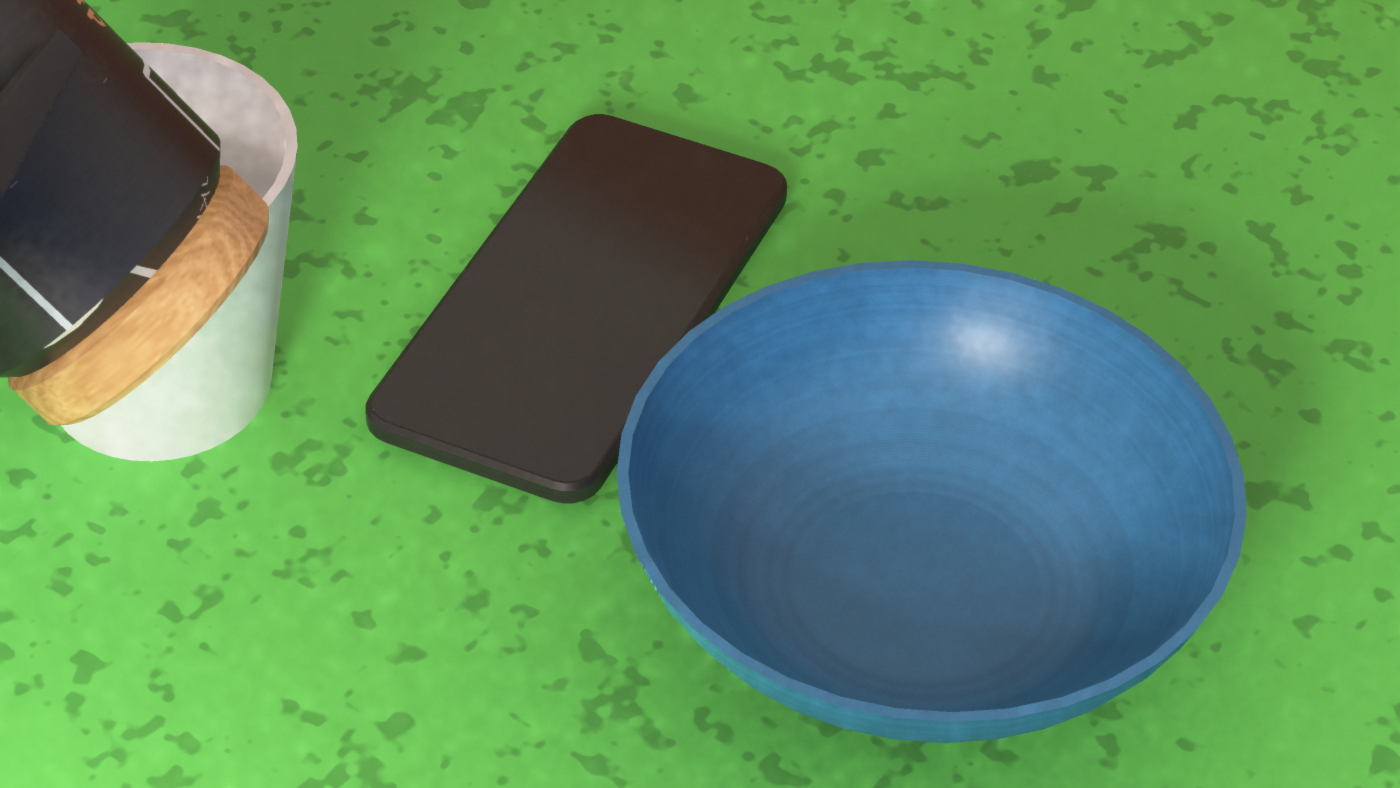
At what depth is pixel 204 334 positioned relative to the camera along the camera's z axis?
0.82 meters

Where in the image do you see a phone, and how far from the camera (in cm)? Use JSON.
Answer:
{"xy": [575, 306], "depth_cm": 89.4}

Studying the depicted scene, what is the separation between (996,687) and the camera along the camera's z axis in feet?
2.63

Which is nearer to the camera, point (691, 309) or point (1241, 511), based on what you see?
point (1241, 511)

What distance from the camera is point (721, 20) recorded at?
1.00 metres

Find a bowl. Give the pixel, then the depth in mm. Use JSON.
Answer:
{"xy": [930, 498], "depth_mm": 849}

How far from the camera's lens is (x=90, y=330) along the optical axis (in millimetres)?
636

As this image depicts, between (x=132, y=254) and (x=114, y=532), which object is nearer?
(x=132, y=254)

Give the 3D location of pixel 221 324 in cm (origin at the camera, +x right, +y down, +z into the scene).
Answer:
(-12.7, -1.9, 82.2)

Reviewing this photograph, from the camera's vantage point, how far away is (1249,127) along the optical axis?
0.97 meters

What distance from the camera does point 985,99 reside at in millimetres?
976

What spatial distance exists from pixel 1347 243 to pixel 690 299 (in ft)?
0.66

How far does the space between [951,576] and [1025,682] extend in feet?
0.13

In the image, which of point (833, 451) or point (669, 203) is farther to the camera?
point (669, 203)

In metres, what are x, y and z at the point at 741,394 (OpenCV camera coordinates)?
(0.011, 0.000, 0.846)

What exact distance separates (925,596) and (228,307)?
20.1 cm

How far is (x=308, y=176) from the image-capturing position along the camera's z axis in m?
0.94

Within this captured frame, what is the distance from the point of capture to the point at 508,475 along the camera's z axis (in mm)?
850

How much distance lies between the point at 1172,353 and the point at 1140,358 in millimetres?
64
